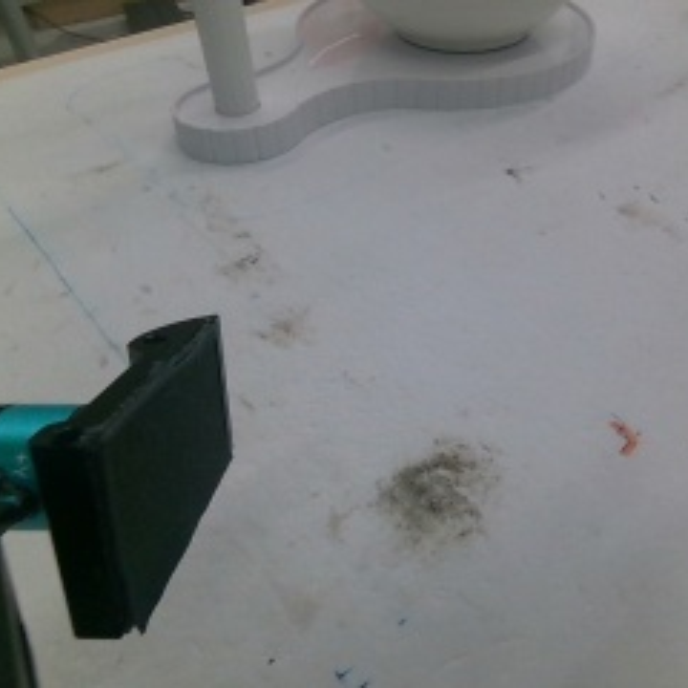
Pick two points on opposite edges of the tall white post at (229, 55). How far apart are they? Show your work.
Actual size ≈ 1.9 cm
Edge pixels: (205, 60), (250, 52)
Apparent size = sqrt((250 - 205)^2 + (60 - 52)^2) = 46 px
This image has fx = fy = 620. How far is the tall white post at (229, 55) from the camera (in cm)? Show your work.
Distance = focal length * actual size / apparent size = 620 * 1.9 / 46 = 25.6 cm
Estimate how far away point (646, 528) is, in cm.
15.1
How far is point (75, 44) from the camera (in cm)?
194.5
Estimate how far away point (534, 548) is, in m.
0.15
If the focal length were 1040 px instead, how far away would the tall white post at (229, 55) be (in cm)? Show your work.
Distance = focal length * actual size / apparent size = 1040 * 1.9 / 46 = 43.0 cm
